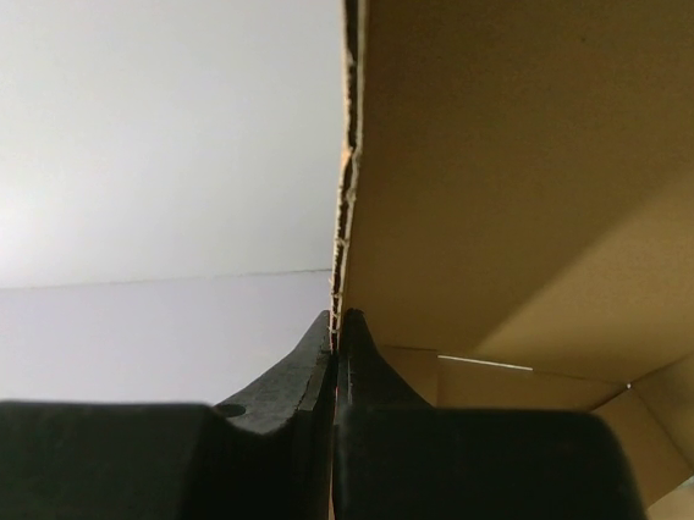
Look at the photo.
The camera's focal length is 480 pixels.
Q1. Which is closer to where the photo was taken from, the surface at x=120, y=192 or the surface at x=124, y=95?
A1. surface at x=124, y=95

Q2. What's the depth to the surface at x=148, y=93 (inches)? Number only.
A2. 21.8

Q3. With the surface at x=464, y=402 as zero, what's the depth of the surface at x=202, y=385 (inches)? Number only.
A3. 21.5

